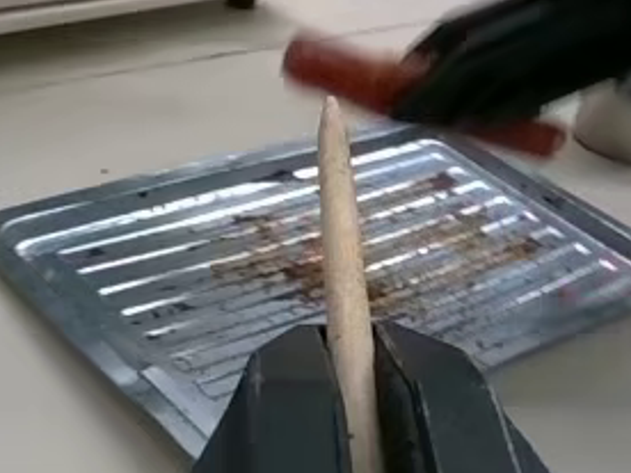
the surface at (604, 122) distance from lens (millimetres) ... 451
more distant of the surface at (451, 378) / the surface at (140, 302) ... surface at (140, 302)
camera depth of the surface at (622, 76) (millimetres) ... 259
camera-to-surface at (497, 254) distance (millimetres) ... 341
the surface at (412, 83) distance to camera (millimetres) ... 262
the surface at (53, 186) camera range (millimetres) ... 331
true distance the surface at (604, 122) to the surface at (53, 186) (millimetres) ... 269
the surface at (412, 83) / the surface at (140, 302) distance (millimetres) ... 103
